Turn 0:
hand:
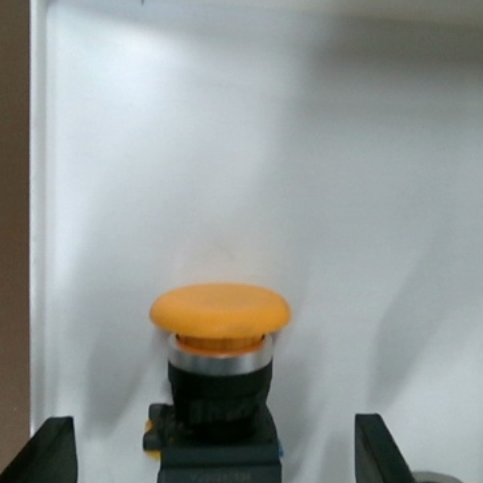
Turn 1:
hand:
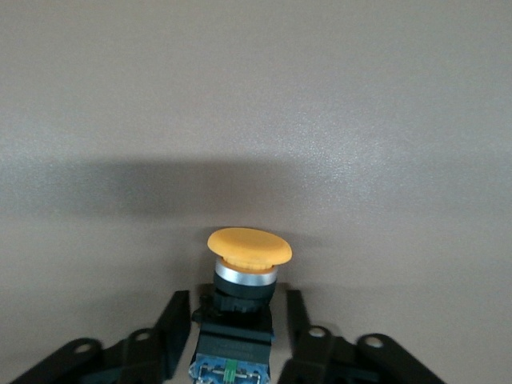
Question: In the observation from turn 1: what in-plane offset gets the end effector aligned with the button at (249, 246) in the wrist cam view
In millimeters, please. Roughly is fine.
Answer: Right 7 mm and up 38 mm

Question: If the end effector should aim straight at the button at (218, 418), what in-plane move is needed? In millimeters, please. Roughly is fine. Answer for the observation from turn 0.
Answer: Right 3 mm and up 17 mm

